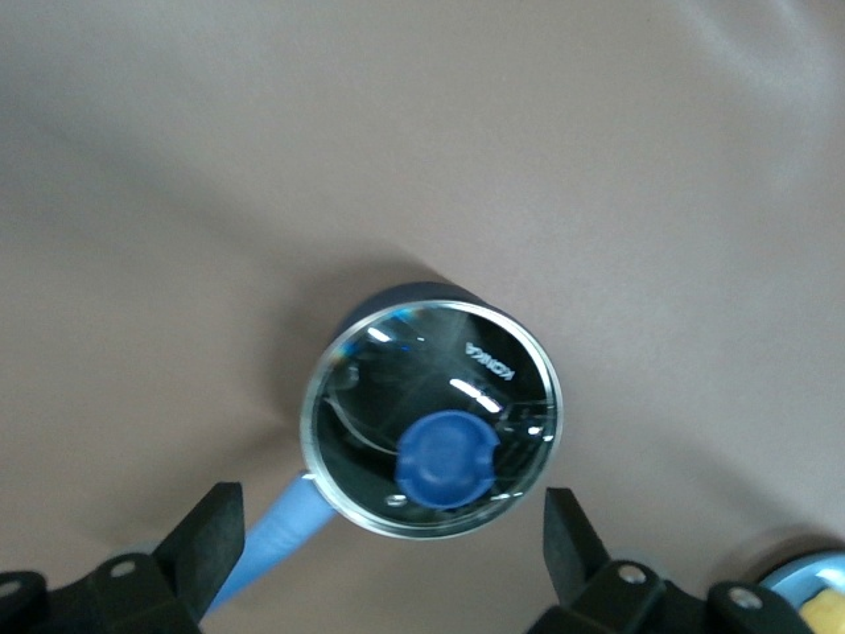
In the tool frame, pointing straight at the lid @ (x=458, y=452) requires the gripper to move down.
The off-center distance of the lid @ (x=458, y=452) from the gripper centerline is 0.028 metres right.
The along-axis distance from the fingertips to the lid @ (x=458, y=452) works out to 0.127 metres.
